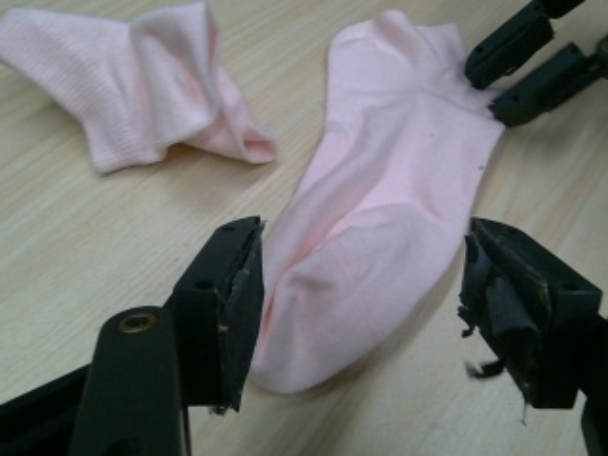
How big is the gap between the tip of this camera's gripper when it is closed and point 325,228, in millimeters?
39

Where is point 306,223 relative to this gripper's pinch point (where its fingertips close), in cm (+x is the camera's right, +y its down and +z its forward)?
(-1.5, -0.9, 3.4)

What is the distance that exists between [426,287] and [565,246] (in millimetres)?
68

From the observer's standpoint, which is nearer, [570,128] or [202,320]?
[202,320]

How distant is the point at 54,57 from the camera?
0.153m

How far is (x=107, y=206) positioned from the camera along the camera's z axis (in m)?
0.156

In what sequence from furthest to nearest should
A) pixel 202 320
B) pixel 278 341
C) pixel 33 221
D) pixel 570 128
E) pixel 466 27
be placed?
1. pixel 466 27
2. pixel 570 128
3. pixel 33 221
4. pixel 278 341
5. pixel 202 320

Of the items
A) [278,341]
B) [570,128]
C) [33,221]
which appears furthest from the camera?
[570,128]

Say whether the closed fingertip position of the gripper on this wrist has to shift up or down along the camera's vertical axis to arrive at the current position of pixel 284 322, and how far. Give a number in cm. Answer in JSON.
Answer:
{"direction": "down", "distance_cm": 2.1}

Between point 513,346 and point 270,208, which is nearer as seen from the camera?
point 513,346

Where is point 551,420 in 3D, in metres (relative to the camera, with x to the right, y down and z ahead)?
(0.081, 0.063, 0.129)

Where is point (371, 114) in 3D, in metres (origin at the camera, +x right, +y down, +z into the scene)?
(0.031, -0.052, 0.187)

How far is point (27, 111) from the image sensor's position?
174mm

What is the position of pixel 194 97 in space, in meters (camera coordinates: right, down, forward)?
(-0.037, -0.044, 0.141)

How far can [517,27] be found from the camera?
18.0 cm

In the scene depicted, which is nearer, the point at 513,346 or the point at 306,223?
the point at 513,346

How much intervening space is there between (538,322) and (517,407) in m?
0.083

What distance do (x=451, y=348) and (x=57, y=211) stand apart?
148mm

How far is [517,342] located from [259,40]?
189mm

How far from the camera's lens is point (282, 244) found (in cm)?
14.2

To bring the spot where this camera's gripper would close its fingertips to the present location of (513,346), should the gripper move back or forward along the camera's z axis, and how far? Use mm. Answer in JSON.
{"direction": "back", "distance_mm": 41}

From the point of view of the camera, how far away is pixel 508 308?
0.074 m

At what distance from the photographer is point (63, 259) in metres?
0.145

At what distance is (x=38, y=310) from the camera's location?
0.445ft

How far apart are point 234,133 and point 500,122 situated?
12.1cm

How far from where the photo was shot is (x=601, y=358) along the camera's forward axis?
0.200 ft

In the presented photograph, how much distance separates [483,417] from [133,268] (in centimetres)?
12.6
